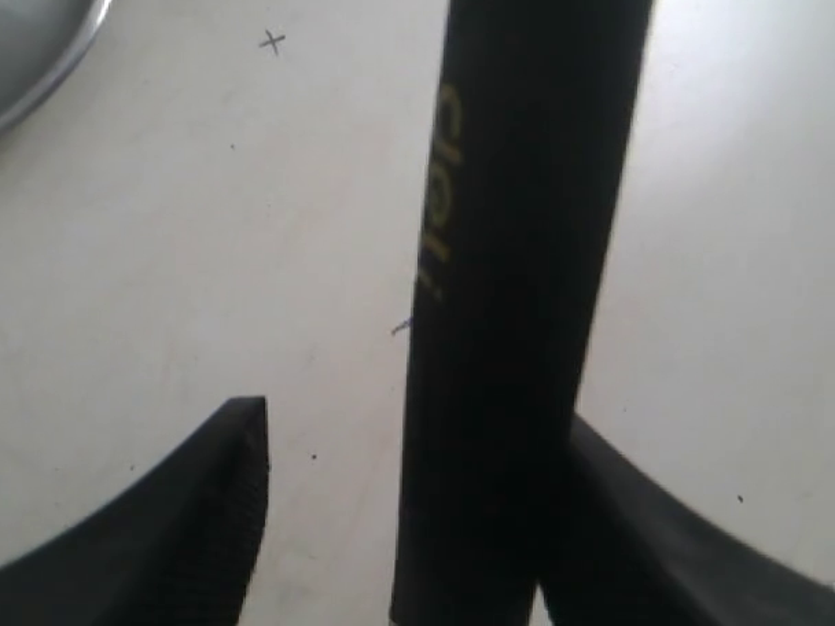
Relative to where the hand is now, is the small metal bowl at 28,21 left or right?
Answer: left
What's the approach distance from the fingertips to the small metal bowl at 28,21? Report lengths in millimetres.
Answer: 109
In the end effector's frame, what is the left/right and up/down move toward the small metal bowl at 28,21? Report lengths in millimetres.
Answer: left 107, then up 69
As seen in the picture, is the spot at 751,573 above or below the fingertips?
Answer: below
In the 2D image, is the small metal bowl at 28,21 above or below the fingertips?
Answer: above
